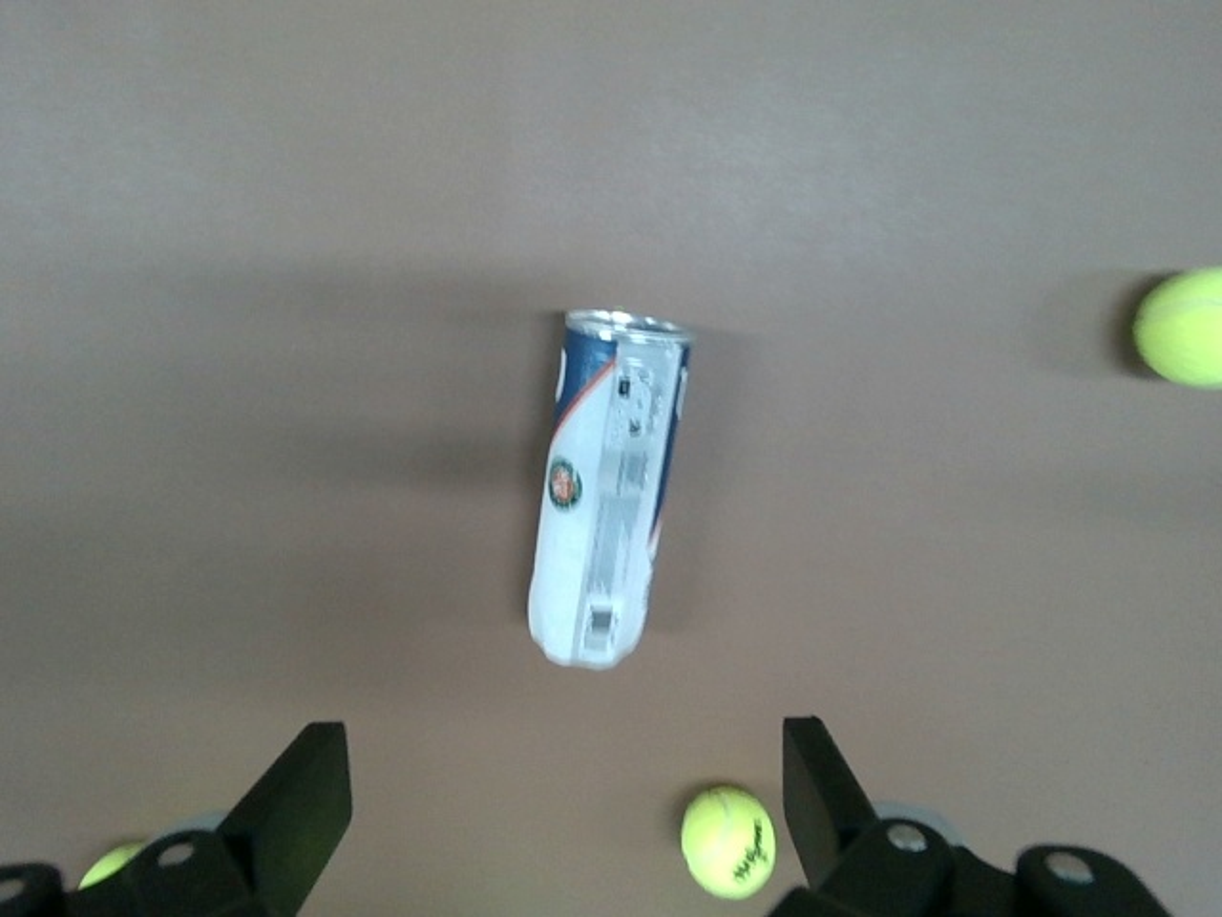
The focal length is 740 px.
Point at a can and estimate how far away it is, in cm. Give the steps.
Pixel: (615, 488)
Edges: (545, 482), (664, 499)
Size in pixels = √((664 − 545)² + (499 − 482)²) = 120 px
Actual size ≈ 7.0 cm
Distance = focal length × actual size ÷ size in pixels = 740 × 7.0 ÷ 120 = 43.2 cm
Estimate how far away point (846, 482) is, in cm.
48.6
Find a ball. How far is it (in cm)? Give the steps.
Pixel: (726, 843)
Edges: (680, 842), (776, 842)
Size in pixels = 776 − 680 = 96 px
Actual size ≈ 6.8 cm
Distance = focal length × actual size ÷ size in pixels = 740 × 6.8 ÷ 96 = 52.4 cm
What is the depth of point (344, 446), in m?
0.485
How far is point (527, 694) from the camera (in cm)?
54.0
